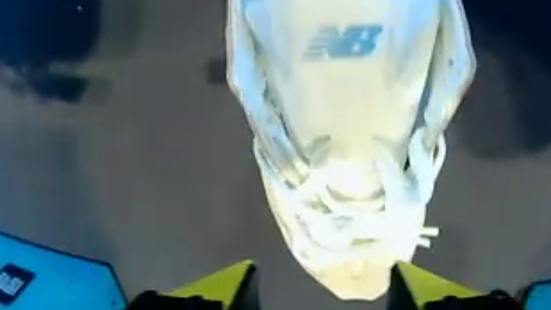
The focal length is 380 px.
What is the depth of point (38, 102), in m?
0.27
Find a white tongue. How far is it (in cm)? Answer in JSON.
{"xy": [346, 50], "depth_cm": 12.9}
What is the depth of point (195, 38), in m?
0.24
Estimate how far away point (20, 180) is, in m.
0.30
